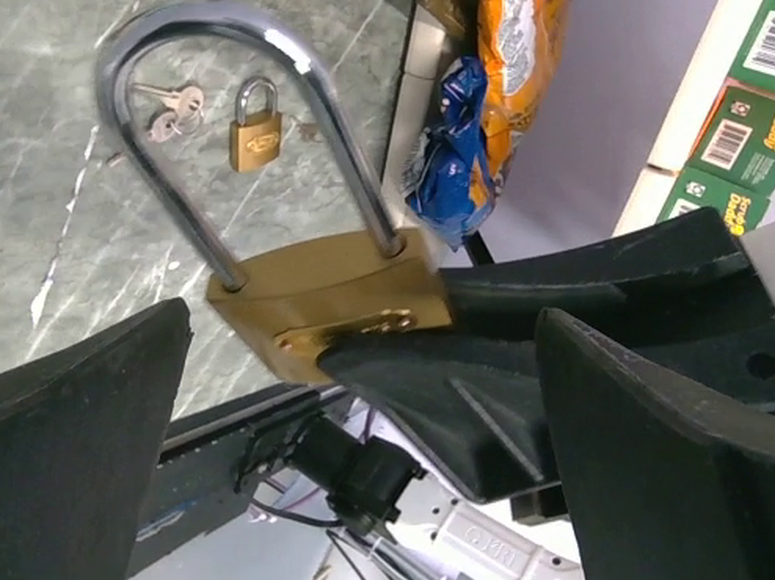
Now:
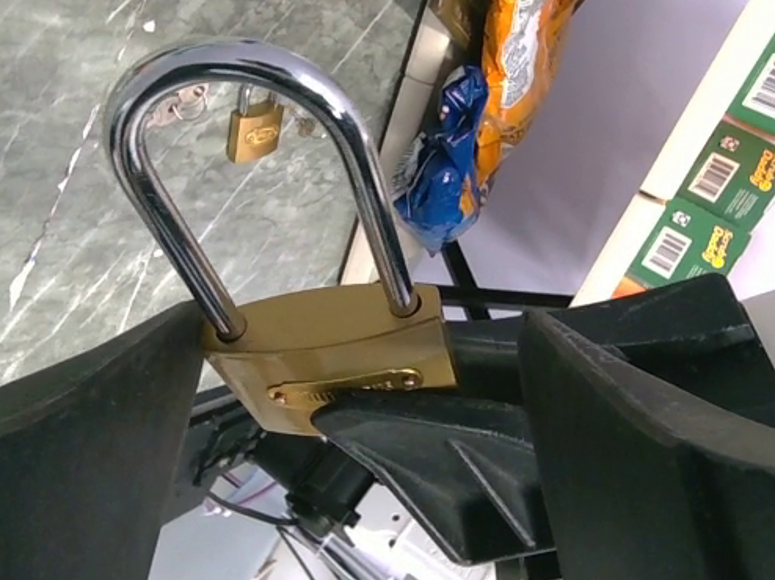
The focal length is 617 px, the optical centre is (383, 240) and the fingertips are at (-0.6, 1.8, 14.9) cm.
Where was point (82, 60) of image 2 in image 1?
[76, 85]
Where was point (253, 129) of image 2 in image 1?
[253, 137]
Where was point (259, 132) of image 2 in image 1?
[259, 140]
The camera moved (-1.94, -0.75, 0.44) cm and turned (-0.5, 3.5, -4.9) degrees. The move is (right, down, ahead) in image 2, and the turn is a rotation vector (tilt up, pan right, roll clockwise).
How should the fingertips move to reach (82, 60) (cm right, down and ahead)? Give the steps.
In image 1: (76, 85)
Lens distortion: small
With the camera's turn undone = (76, 85) rotated by (0.5, -3.5, 4.9) degrees = (42, 46)
Shift in x = 42 − 82 = -40 px
Pixels from centre = 42 − 383 = -341 px
Depth = (focal length × move right − pixels from centre × move ahead) / shift = (617 × (-1.94) − (-341) × 0.44) / (-40) = (-1196.98 − (-150.04)) / (-40) = -1046.94 / (-40) = 26.2 cm
Right of the camera ≈ -13.0 cm
Down from the camera ≈ -7.8 cm
Offset = (right, down, depth) − fingertips = (-13.0, -7.8, 26.2) − (-0.6, 1.8, 14.9) = (-12.4, -9.6, 11.3) cm
Between the fingers? no
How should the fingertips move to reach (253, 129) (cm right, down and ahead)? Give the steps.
In image 1: (253, 137)
Lens distortion: small
With the camera's turn undone = (253, 137) rotated by (0.5, -3.5, 4.9) degrees = (223, 117)
Shift in x = 223 − 253 = -30 px
Pixels from centre = 223 − 383 = -160 px
Depth = (focal length × move right − pixels from centre × move ahead) / shift = (617 × (-1.94) − (-160) × 0.44) / (-30) = (-1196.98 − (-70.4)) / (-30) = -1126.58 / (-30) = 37.6 cm
Right of the camera = (x − centre x) × depth / focal length = (253 − 383) × 37.6 / 617 = -7.9 cm
Down from the camera = (y − centre y) × depth / focal length = (129 − 240) × 37.6 / 617 = -6.8 cm
Offset = (right, down, depth) − fingertips = (-7.9, -6.8, 37.6) − (-0.6, 1.8, 14.9) = (-7.3, -8.6, 22.7) cm
Between the fingers? no
